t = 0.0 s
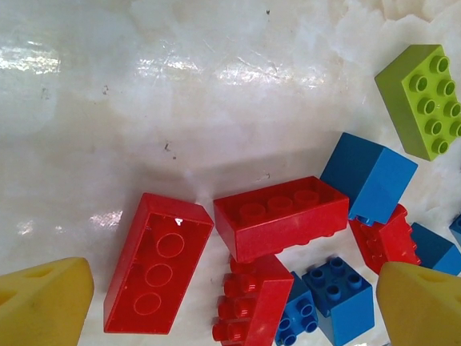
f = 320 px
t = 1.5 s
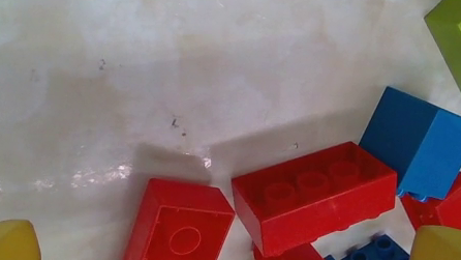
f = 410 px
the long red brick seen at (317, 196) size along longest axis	7 centimetres
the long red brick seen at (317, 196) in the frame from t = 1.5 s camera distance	17 centimetres
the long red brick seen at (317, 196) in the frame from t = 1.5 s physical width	4 centimetres
